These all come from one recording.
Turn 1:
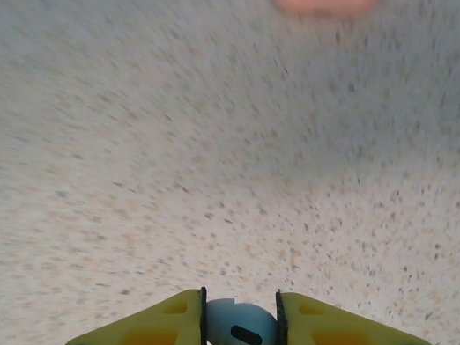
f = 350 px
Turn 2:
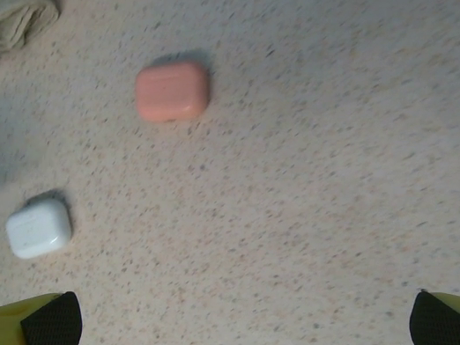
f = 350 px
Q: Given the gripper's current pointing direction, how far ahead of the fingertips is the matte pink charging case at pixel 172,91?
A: About 19.5 cm, forward only.
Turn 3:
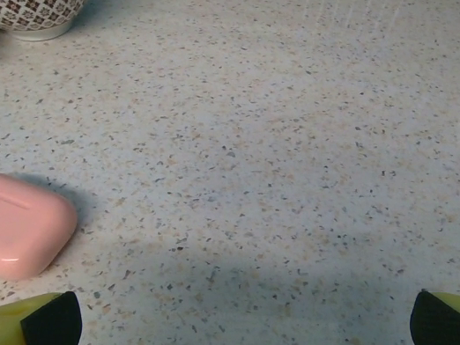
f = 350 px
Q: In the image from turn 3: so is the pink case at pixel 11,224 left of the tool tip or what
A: yes
